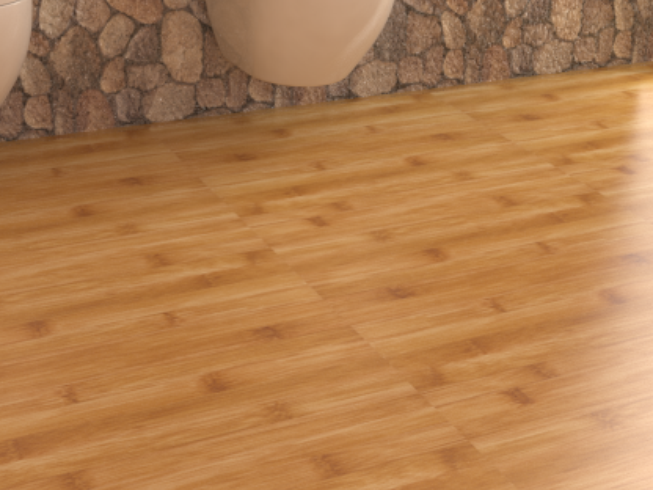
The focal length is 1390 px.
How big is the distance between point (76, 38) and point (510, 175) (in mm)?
1126

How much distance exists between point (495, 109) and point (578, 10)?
1.60 feet

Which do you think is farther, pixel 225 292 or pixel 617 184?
pixel 617 184

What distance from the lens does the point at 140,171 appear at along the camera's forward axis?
3.34m

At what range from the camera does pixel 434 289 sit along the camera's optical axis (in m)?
2.77

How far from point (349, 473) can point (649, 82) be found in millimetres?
2286

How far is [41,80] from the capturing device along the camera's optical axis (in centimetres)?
347

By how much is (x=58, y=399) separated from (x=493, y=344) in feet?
2.55

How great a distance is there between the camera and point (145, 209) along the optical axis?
3.13 metres

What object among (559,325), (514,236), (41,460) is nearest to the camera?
(41,460)

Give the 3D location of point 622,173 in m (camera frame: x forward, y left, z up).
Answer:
(3.38, -0.73, 0.17)

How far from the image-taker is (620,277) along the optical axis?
283cm

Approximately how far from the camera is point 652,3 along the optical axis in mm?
4175

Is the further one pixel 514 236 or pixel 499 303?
pixel 514 236

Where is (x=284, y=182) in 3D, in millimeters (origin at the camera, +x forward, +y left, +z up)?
(3290, 97, 147)

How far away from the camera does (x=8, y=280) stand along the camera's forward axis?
9.15 feet

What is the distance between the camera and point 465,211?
315cm

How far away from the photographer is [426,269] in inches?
112

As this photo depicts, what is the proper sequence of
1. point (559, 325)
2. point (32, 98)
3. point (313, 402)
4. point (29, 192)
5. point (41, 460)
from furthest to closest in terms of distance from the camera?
point (32, 98) → point (29, 192) → point (559, 325) → point (313, 402) → point (41, 460)

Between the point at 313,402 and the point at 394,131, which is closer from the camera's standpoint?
the point at 313,402

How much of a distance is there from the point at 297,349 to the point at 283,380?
0.38 ft

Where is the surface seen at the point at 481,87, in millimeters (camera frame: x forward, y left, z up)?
(4015, -450, 459)

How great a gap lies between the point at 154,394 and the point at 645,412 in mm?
828
